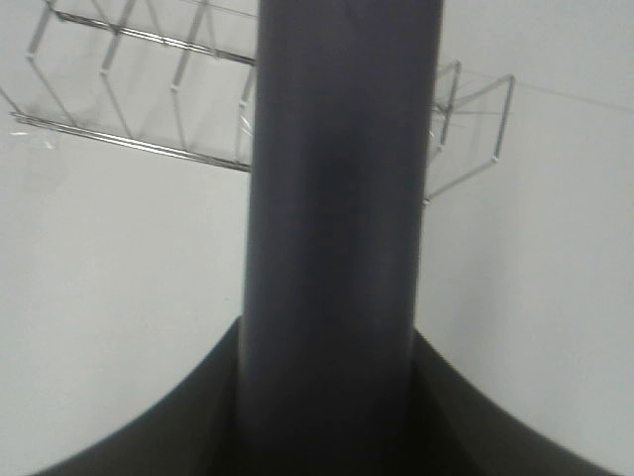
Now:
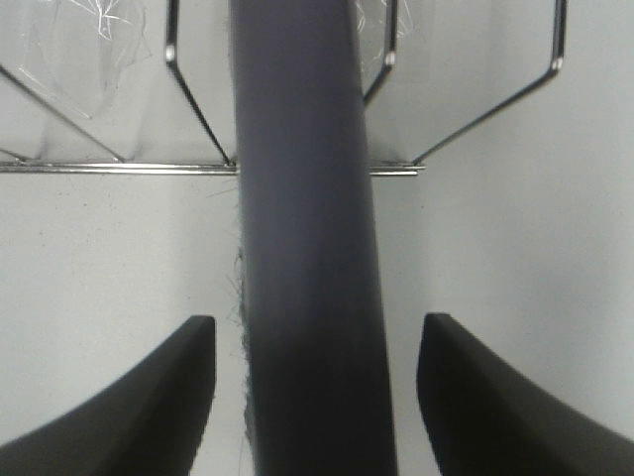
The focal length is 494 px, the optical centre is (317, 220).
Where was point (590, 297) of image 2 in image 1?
[510, 293]
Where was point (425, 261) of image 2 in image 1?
[427, 257]
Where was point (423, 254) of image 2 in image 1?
[426, 253]
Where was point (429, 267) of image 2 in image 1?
[428, 260]
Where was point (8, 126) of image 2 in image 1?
[224, 144]
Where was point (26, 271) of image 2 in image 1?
[219, 221]
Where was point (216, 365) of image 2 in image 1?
on the gripper
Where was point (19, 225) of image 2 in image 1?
[220, 196]
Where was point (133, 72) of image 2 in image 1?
hidden
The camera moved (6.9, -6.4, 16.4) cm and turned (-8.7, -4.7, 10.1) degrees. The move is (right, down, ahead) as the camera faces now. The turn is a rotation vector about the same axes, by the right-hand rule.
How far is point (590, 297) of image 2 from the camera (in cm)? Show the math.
In image 1: (510, 293)
Lens distortion: small
With the camera's turn undone = (510, 293) rotated by (8.7, 4.7, -10.1) degrees = (561, 180)
Disparity in y = 180 - 297 = -117 px
Pixels from centre = 180 - 220 = -40 px
Depth = (focal length · move down - pixels from centre · move ahead) / disparity = (494 · (-6.4) - (-40) · 16.4) / (-117) = (-3161.6 - (-656)) / (-117) = -2505.6 / (-117) = 21.4 cm
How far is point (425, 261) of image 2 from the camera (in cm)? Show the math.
In image 1: (427, 257)
Lens distortion: small
With the camera's turn undone = (427, 257) rotated by (8.7, 4.7, -10.1) degrees = (469, 158)
Disparity in y = 158 - 261 = -103 px
Pixels from centre = 158 - 220 = -62 px
Depth = (focal length · move down - pixels from centre · move ahead) / disparity = (494 · (-6.4) - (-62) · 16.4) / (-103) = (-3161.6 - (-1016.8)) / (-103) = -2144.8 / (-103) = 20.8 cm
